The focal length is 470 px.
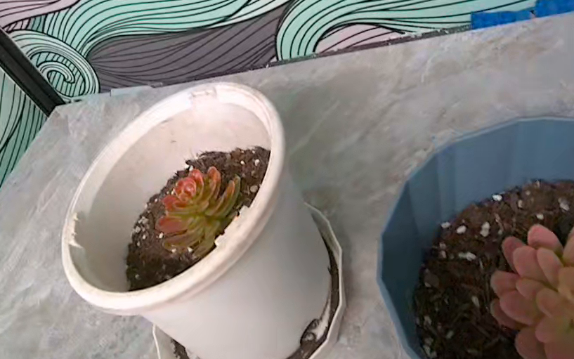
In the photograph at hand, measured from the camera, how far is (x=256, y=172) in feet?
1.065

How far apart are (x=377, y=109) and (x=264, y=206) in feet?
0.804

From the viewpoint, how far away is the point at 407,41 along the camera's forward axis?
1.795ft

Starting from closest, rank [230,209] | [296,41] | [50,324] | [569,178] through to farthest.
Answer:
[569,178], [230,209], [50,324], [296,41]

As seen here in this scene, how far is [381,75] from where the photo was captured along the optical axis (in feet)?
1.595

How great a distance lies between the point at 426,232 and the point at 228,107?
0.487ft

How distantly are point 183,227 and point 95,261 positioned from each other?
0.061 metres

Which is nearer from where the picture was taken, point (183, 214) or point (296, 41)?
point (183, 214)

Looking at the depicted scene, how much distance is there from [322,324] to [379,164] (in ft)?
0.455

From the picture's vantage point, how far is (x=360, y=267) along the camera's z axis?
14.69 inches

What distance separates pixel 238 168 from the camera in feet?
1.105

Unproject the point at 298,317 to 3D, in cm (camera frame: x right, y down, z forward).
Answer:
(0.5, 8.3, 33.6)

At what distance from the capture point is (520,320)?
0.751 feet

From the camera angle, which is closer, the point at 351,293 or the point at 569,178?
the point at 569,178

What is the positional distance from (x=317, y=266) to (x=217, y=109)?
0.410ft

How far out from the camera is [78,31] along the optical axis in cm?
64.7

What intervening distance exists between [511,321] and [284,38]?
0.429 metres

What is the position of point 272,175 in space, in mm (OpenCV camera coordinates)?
(-9, -3, 263)

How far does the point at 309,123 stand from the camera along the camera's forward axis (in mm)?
490

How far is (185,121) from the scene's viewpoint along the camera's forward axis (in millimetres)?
358

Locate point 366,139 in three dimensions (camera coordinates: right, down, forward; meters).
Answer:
(0.070, -0.037, 0.452)

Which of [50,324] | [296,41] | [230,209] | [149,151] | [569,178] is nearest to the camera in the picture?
[569,178]

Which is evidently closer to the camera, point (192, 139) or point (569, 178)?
point (569, 178)
